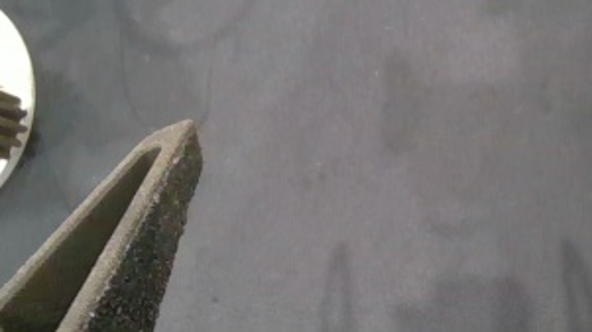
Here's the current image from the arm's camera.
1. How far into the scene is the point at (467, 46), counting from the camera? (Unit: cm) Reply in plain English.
The depth of the point at (467, 46) is 30.0 cm.
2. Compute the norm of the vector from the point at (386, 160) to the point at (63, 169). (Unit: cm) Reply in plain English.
Straight-line distance, the point at (386, 160) to the point at (63, 169): 16.3 cm.
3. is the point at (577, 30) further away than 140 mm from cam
yes
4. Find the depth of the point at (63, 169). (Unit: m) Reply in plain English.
From the lens, the point at (63, 169) is about 0.339 m away.
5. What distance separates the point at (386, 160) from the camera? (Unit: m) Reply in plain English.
The camera sees the point at (386, 160) at a depth of 0.301 m.
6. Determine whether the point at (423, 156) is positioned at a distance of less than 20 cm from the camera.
no
